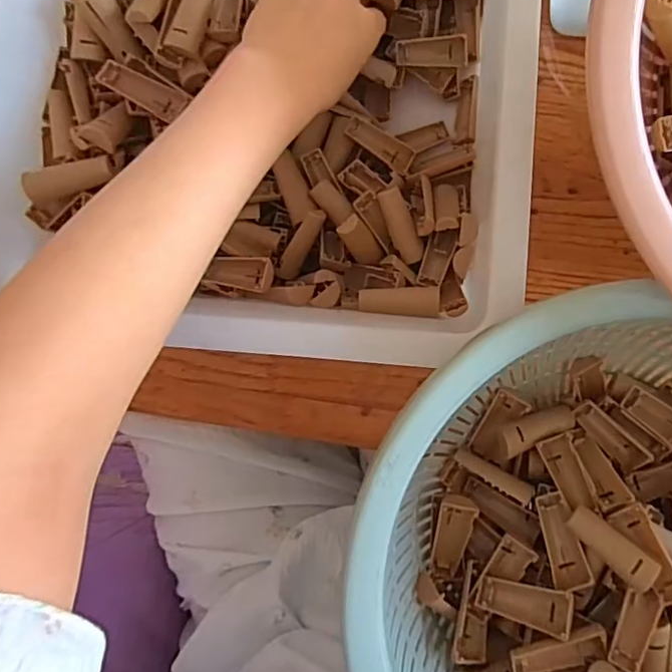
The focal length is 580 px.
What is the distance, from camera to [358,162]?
0.38m

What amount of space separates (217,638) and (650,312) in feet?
1.19

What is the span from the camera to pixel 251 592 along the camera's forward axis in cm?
44.2

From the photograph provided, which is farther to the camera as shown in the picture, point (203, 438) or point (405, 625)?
point (203, 438)

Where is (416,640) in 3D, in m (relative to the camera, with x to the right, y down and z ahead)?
(0.048, 0.160, 0.330)

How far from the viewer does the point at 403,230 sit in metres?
0.36

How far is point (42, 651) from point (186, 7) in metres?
0.32

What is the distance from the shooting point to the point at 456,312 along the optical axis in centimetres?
35.1

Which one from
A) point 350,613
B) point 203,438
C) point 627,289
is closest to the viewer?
point 627,289

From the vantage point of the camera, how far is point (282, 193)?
385 millimetres

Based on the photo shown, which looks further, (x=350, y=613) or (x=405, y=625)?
(x=405, y=625)

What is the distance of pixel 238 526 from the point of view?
46.0cm

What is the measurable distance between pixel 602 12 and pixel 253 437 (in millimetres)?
384

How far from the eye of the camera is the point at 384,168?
39.0 cm

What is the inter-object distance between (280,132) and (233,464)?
0.26 metres

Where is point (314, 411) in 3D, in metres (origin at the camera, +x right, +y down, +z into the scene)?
(-0.010, 0.049, 0.430)

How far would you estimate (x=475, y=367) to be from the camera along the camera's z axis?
26.4 cm

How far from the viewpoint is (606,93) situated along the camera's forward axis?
7.97 inches

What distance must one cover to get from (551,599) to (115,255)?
276 mm

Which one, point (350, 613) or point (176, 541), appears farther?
point (176, 541)

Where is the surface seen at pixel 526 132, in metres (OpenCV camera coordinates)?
(0.101, -0.107, 0.281)

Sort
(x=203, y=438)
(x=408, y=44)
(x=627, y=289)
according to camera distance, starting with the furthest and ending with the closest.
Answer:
(x=203, y=438) → (x=408, y=44) → (x=627, y=289)

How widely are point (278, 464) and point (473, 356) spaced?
254 mm
